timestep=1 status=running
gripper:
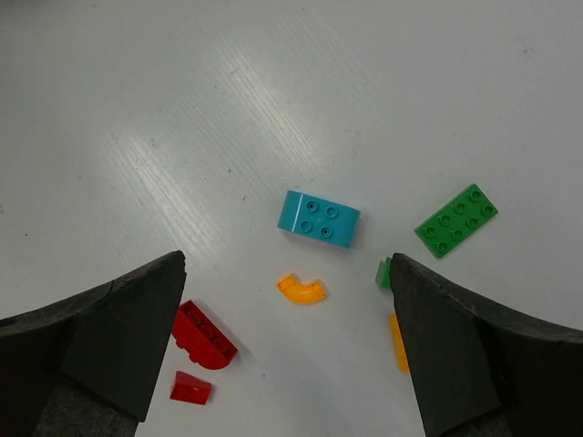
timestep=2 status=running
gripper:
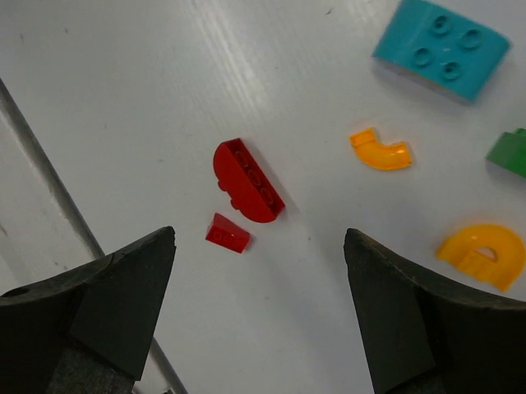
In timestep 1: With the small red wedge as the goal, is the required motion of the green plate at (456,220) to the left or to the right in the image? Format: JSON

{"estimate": "left"}

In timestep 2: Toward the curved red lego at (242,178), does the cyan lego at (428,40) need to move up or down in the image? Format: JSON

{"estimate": "down"}

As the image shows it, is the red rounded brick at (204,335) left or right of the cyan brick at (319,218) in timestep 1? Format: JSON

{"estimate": "left"}

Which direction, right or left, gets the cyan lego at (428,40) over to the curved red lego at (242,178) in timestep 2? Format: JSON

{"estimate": "left"}

